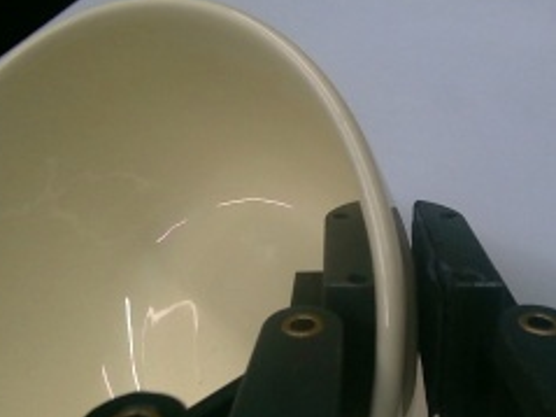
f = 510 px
From the viewpoint of this photo, the bowl at (122, 271) is 19cm away.
Taking depth into account, pixel (492, 3) and the bowl at (122, 271) are 24cm apart.
The depth offset of pixel (212, 285) relative to pixel (208, 78) is 3cm.
